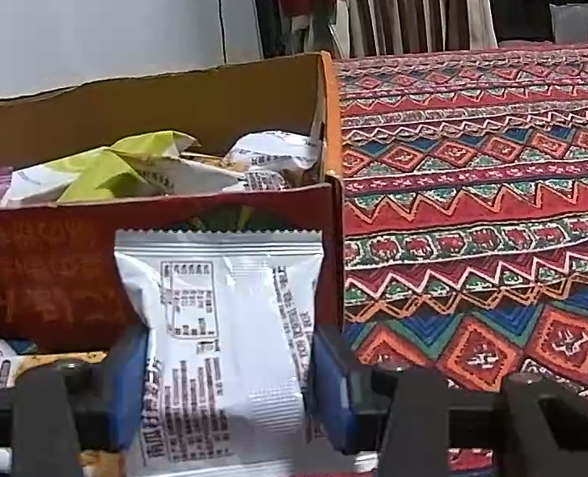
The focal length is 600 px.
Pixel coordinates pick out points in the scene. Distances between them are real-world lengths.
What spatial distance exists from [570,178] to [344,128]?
18.7 centimetres

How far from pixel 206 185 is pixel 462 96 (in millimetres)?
337

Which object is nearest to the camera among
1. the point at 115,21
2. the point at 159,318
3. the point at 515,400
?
the point at 515,400

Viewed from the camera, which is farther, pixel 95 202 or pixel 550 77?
pixel 550 77

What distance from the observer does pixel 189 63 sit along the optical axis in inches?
75.51

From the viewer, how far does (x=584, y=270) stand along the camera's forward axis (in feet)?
0.838

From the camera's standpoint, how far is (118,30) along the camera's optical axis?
6.060 feet

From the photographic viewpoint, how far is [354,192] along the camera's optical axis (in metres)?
0.362

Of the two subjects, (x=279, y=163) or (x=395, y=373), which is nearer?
(x=395, y=373)

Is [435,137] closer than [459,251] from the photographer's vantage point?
No

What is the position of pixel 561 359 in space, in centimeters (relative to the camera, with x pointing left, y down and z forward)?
(-10.2, 4.6, 20.9)

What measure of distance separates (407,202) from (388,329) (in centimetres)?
11.7

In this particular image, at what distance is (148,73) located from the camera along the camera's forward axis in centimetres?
191.7

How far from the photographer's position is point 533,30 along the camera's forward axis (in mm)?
3296

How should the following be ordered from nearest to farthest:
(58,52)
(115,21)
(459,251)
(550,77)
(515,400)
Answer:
(515,400) < (459,251) < (550,77) < (58,52) < (115,21)

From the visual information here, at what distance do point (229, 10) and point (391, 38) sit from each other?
0.585m

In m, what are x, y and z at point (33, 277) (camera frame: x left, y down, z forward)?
(0.101, 0.017, 0.221)

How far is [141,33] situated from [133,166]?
1.757m

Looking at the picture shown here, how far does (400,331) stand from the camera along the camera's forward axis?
0.783 feet

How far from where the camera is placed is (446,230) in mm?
308

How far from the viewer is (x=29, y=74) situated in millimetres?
1484

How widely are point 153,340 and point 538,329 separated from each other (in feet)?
0.525

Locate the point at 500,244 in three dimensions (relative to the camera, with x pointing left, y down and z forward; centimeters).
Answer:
(-10.3, 0.4, 28.8)
